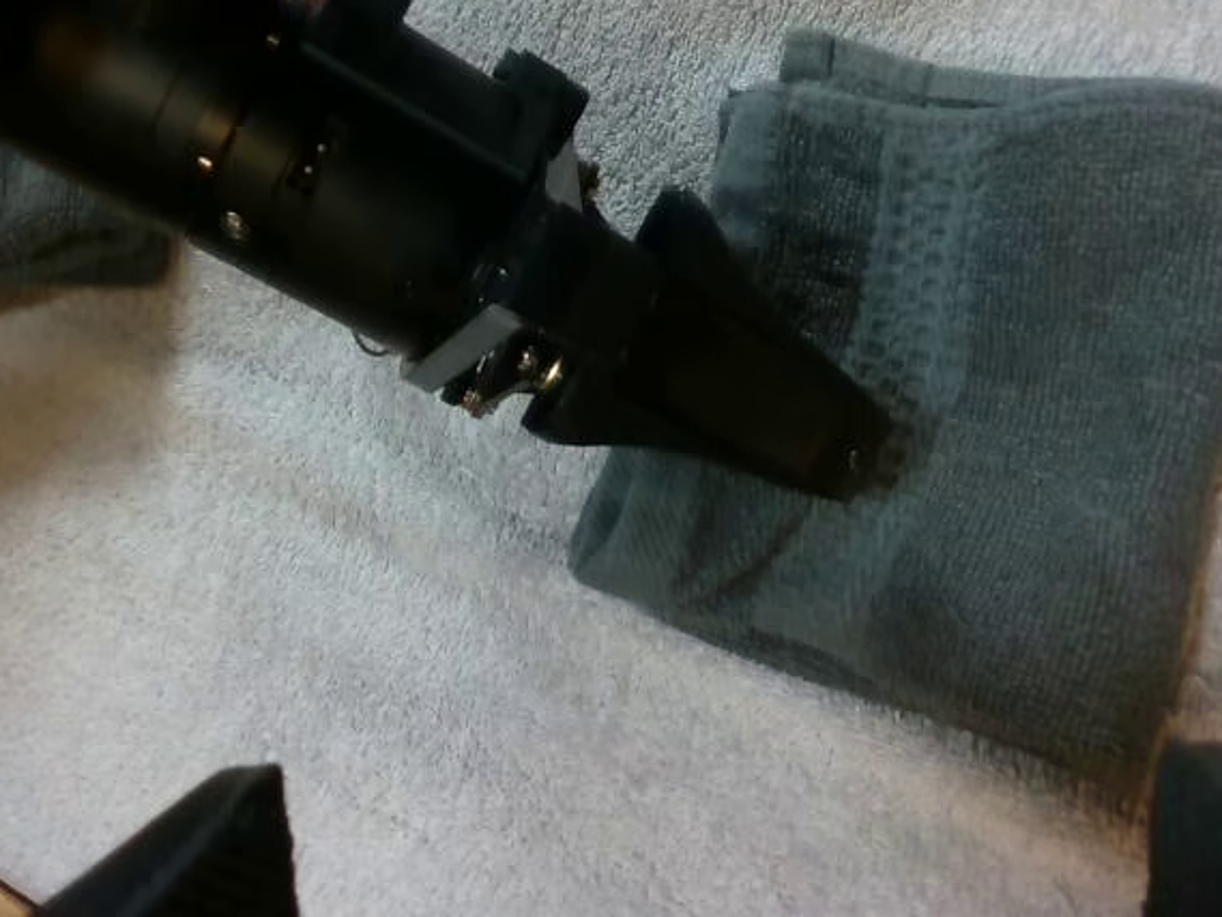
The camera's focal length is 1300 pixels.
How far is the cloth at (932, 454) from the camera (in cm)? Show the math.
Actual size ~ 15.5 cm
Edge pixels: (851, 685), (1064, 82)
Size in the image = sqrt((1064 - 851)**2 + (685 - 82)**2) = 640 px
Depth = focal length * actual size / size in the image = 1300 * 15.5 / 640 = 31.5 cm
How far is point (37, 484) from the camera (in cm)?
46.7
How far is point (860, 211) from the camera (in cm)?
33.1
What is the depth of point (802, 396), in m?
0.276
